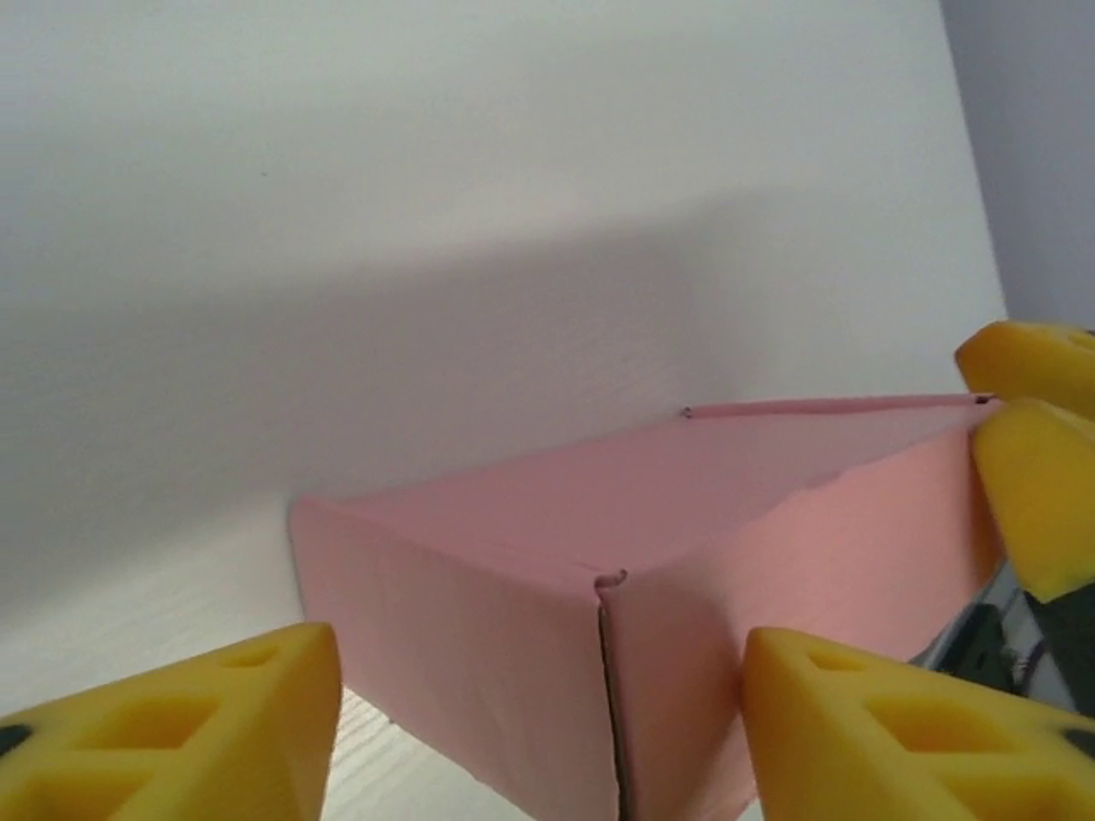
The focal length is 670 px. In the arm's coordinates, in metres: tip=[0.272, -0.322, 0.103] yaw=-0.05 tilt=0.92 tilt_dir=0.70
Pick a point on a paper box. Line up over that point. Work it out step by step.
Paper box: pixel (498, 567)
Going straight down, the gripper lands at: (555, 659)
Error right in the picture ≈ -0.006 m
Error up in the picture ≈ 0.012 m
Picture right, in the arm's axes = (cos(yaw), sin(yaw)) = (cos(-0.05), sin(-0.05)) = (0.999, -0.050)
Picture up, in the arm's axes = (-sin(yaw), cos(yaw)) = (0.050, 0.999)
Move = error right · picture right + error up · picture up = -0.006 · (0.999, -0.050) + 0.012 · (0.050, 0.999) = (-0.005, 0.012) m
New position = tip + move = (0.272, -0.322) + (-0.005, 0.012) = (0.267, -0.310) m
Length of the move = √((-0.005)² + 0.012²) = 0.013 m
Lined up already (within 0.02 m)? 0.013 < 0.02, so yes
